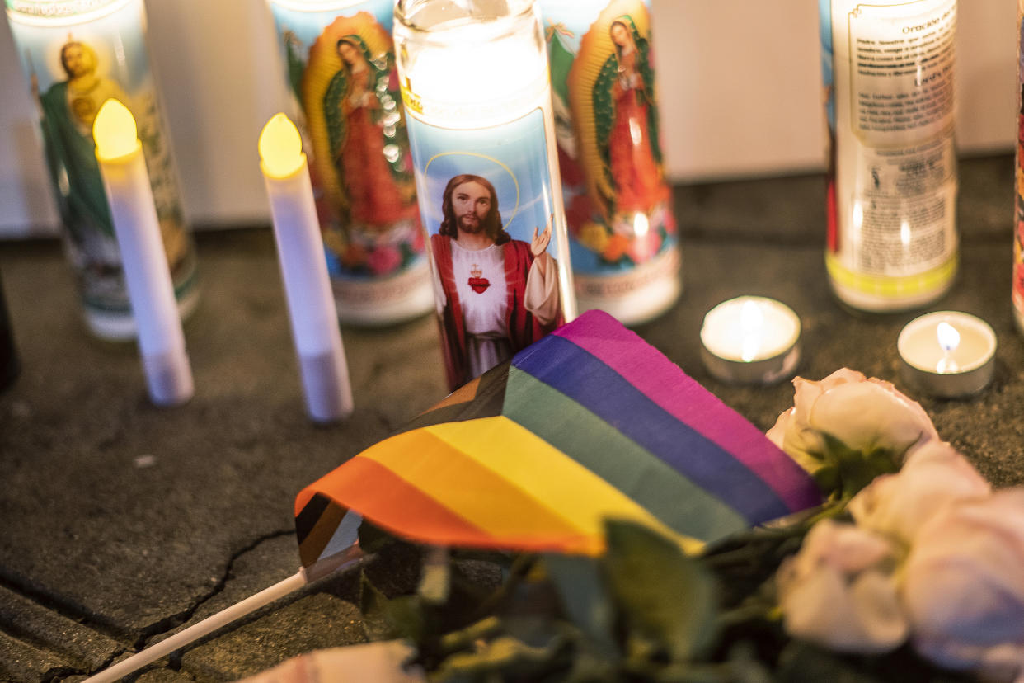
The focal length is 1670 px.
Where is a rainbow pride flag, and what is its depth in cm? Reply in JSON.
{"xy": [561, 459], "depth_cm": 66.2}
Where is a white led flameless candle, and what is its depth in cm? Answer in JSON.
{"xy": [142, 255], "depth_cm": 81.6}
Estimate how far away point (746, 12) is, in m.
0.921
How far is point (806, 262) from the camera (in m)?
0.919
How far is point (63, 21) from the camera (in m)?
0.813
